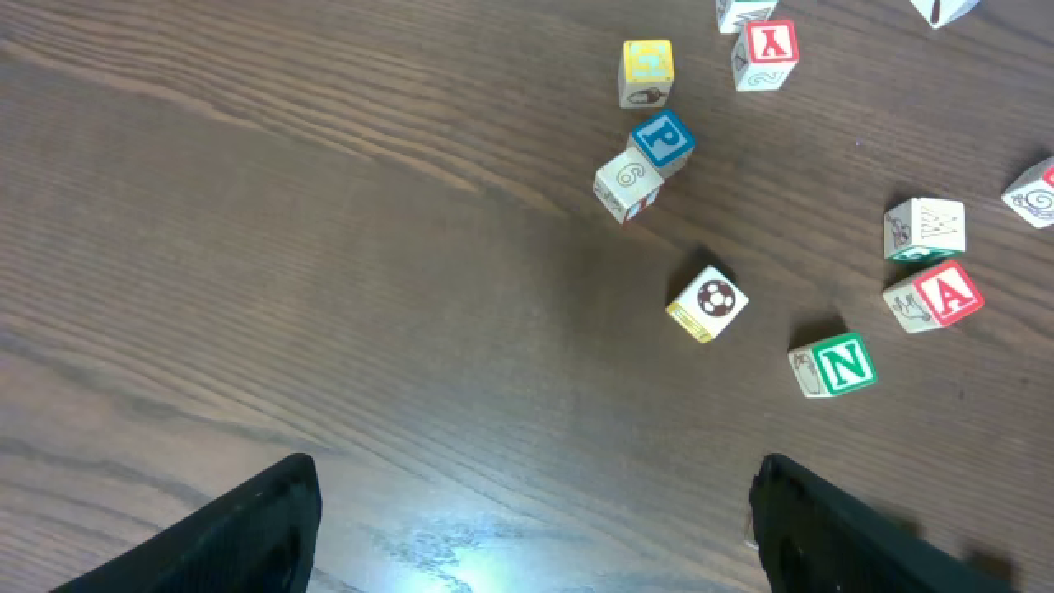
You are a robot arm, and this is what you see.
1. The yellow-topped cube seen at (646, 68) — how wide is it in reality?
3.3 centimeters
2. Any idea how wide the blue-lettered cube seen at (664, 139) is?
3.5 centimeters
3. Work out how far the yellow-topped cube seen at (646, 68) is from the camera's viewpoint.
33.5 centimeters
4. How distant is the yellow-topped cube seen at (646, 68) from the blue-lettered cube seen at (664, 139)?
5.0 centimeters
